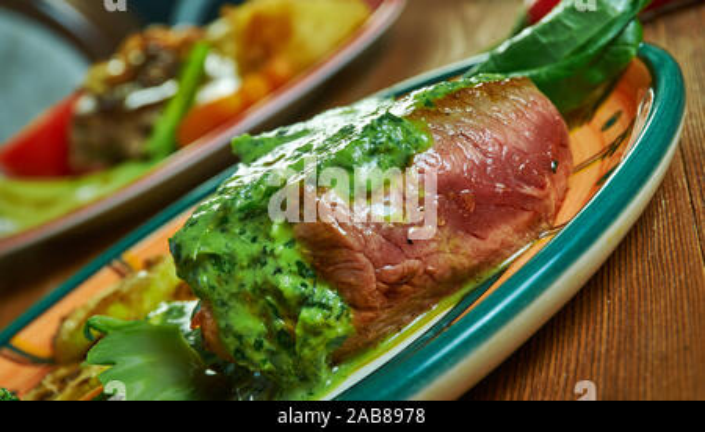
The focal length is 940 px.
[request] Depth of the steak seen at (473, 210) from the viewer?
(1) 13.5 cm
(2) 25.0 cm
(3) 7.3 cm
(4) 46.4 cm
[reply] 2
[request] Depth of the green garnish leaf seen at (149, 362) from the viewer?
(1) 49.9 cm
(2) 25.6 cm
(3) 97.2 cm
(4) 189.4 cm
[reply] 2
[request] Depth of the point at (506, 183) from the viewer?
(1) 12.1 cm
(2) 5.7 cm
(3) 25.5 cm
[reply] 3
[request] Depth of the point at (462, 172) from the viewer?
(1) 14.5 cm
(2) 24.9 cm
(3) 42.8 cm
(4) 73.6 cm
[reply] 2
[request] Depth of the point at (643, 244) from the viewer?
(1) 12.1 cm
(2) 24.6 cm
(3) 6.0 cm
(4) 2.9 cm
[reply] 2
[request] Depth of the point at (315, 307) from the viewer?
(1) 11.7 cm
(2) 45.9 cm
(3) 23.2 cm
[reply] 3
